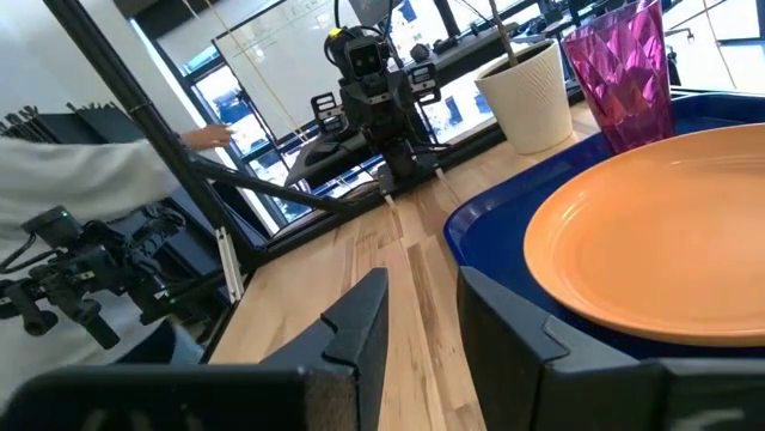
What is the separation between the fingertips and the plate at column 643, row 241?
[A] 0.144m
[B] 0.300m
B
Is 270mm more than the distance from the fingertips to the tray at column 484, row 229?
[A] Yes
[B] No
B
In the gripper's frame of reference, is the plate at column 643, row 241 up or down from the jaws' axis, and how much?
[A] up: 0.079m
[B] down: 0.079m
B
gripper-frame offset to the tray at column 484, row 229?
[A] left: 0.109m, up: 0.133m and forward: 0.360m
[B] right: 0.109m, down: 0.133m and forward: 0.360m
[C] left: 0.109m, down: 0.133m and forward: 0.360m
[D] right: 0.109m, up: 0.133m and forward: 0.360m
B
